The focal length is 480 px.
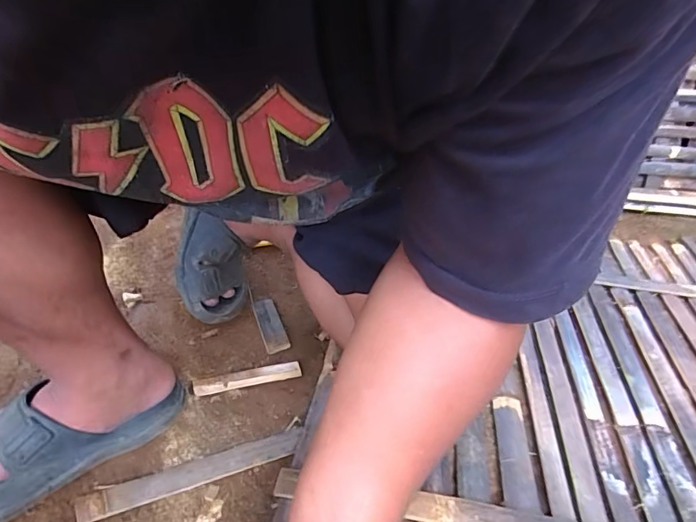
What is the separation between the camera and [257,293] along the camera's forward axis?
30.85 inches

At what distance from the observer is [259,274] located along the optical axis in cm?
82.4

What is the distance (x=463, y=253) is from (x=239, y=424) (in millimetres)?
411

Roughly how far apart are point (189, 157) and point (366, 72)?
0.099 meters

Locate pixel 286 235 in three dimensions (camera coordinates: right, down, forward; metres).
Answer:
(-0.084, -0.035, 0.650)

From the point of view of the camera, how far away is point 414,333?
28.4 cm

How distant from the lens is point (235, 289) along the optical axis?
2.422 ft

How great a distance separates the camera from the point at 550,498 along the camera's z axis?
48.9 centimetres

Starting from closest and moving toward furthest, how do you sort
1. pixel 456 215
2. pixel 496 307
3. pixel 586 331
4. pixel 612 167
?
pixel 612 167 < pixel 456 215 < pixel 496 307 < pixel 586 331

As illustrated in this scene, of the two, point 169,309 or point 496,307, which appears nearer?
point 496,307

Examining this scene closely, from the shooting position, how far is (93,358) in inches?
17.82

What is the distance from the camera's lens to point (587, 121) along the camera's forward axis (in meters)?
0.181

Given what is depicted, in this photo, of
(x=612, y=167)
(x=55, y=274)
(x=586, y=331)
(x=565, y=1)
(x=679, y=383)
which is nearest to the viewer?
(x=565, y=1)

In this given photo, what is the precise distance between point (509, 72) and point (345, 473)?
237 mm

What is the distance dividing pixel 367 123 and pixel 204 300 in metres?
0.553

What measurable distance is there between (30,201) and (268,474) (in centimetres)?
34.8

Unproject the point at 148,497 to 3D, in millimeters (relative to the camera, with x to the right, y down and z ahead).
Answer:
(-195, 231, 469)

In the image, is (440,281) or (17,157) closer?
(17,157)

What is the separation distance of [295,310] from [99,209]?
0.367 metres

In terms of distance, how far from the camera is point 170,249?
2.826 ft

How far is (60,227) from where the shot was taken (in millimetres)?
363

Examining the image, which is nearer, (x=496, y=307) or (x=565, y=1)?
(x=565, y=1)

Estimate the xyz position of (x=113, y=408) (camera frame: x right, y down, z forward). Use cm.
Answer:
(-23.7, 15.0, 48.6)
